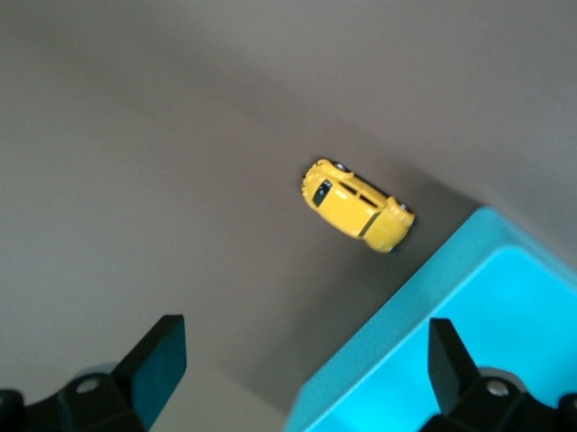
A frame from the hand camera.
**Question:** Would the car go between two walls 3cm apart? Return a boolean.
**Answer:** False

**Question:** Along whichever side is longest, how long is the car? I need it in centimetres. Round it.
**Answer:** ~11cm.

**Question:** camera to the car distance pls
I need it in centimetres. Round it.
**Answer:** ~36cm.

